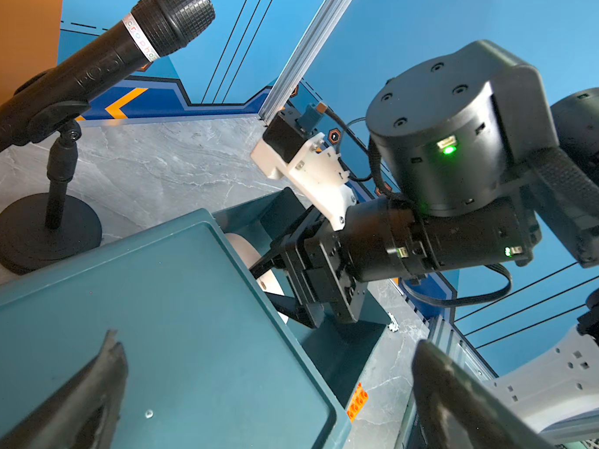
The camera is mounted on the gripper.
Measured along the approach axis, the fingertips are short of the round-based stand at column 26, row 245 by 0.221 m.
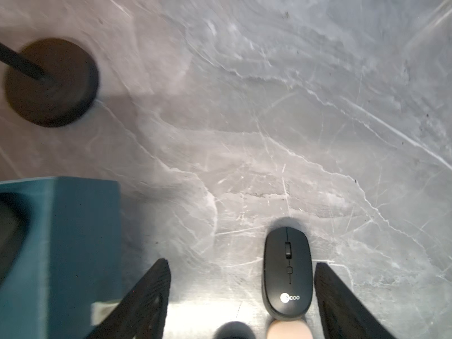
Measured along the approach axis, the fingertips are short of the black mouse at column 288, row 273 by 0.081 m.
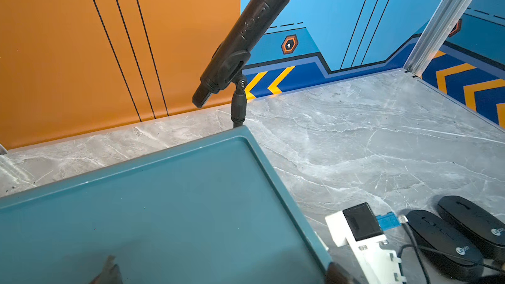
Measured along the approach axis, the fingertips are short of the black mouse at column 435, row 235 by 0.163 m.
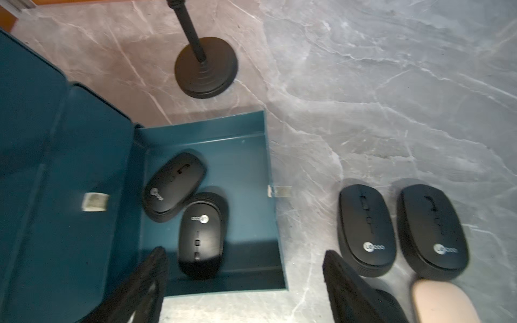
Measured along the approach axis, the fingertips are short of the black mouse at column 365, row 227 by 0.093 m.
